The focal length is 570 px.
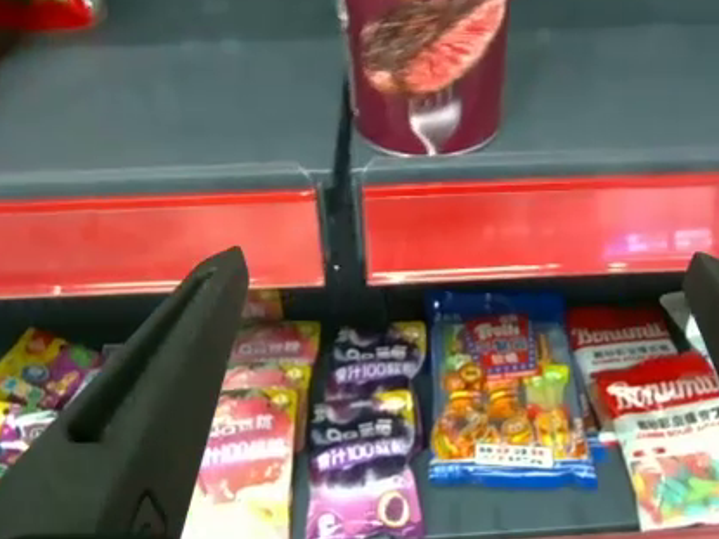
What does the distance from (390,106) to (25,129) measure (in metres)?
0.171

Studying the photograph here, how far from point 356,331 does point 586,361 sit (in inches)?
10.61

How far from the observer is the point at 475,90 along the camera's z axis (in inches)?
8.58

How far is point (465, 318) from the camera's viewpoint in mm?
656

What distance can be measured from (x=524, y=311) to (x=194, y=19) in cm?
45.6

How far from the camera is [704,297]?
0.371 feet

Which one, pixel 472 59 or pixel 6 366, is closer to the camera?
pixel 472 59

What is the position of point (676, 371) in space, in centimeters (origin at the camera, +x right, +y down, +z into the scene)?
(33.6, 10.9, 57.0)

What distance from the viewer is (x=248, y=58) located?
32.5cm

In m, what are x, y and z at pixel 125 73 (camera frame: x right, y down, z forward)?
(-0.120, -0.101, 0.320)

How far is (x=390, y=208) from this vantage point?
228 millimetres

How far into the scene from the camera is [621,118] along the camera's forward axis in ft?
0.797

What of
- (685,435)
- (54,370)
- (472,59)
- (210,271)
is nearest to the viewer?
(210,271)

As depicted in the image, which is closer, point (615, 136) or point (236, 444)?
point (615, 136)

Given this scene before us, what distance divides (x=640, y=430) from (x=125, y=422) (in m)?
0.572

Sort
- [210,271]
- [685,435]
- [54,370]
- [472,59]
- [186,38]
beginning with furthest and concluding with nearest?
[54,370] > [685,435] > [186,38] > [472,59] > [210,271]

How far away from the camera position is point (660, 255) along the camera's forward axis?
0.734 ft

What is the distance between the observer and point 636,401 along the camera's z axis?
1.823 feet

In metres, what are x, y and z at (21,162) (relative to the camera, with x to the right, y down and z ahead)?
(-0.139, -0.044, 0.260)

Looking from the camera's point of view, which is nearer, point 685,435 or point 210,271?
point 210,271

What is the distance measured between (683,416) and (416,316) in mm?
318

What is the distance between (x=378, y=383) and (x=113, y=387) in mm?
555

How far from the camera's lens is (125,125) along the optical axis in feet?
0.913
